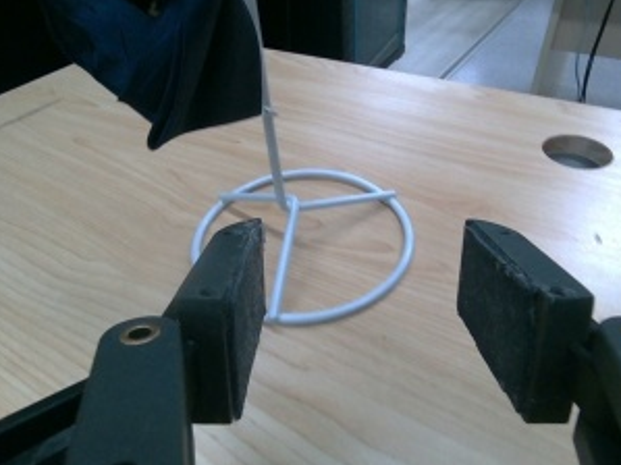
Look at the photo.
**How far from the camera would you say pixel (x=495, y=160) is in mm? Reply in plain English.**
The camera is 334 mm from pixel (x=495, y=160).

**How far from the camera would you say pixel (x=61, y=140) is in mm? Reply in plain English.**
The camera is 407 mm from pixel (x=61, y=140).

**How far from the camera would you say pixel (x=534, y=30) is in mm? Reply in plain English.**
The camera is 2214 mm from pixel (x=534, y=30).

